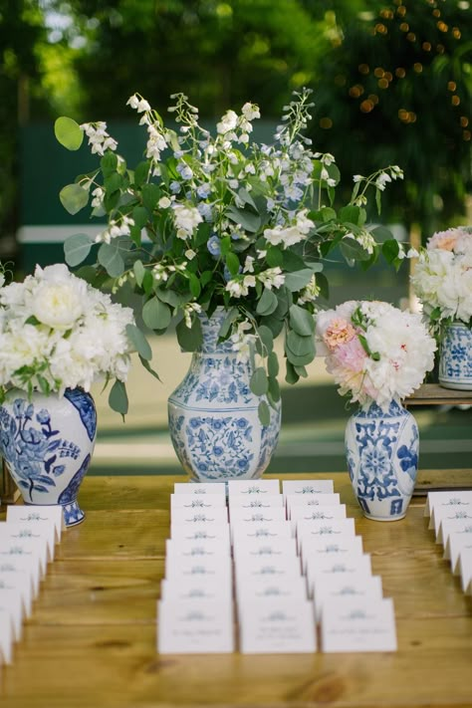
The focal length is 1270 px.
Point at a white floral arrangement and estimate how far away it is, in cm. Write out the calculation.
Pixel: (374, 351)
Opposite edges: (317, 325), (425, 373)
Size in pixels = sqrt((425 - 317)^2 + (373 - 325)^2) = 118 px
Physical size ≈ 17.6 cm
Depth = focal length * physical size / size in pixels = 1270 * 17.6 / 118 = 189.4 cm
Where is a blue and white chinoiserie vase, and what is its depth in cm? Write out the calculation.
Pixel: (220, 415)
Opposite edges: (204, 316), (230, 477)
Size in pixels = sqrt((230 - 204)^2 + (477 - 316)^2) = 163 px
Physical size ≈ 25.3 cm
Depth = focal length * physical size / size in pixels = 1270 * 25.3 / 163 = 197.1 cm
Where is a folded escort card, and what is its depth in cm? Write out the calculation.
Pixel: (276, 626)
Opposite edges: (239, 625), (314, 628)
Size in pixels = sqrt((314 - 239)^2 + (628 - 625)^2) = 75 px
Physical size ≈ 8.8 cm
Depth = focal length * physical size / size in pixels = 1270 * 8.8 / 75 = 149.0 cm
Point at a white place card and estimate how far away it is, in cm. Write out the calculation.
Pixel: (194, 627)
Opposite edges: (157, 626), (232, 628)
Size in pixels = sqrt((232 - 157)^2 + (628 - 626)^2) = 75 px
Physical size ≈ 8.8 cm
Depth = focal length * physical size / size in pixels = 1270 * 8.8 / 75 = 149.0 cm
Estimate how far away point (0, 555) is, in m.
1.66
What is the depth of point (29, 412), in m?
1.83
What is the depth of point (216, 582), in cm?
157.4
